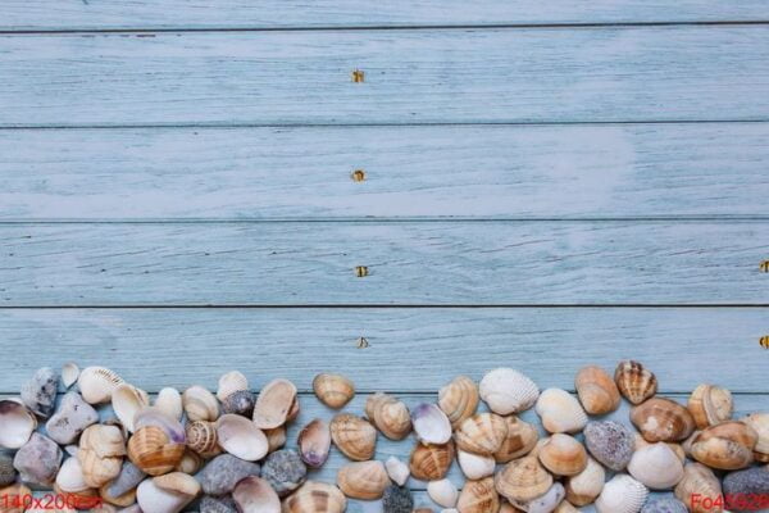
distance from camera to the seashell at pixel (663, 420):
0.54 m.
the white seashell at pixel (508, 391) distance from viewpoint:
0.54 m.
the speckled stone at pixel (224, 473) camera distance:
0.54 m.
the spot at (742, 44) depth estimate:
0.54 m.
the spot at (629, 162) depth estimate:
0.54 m.
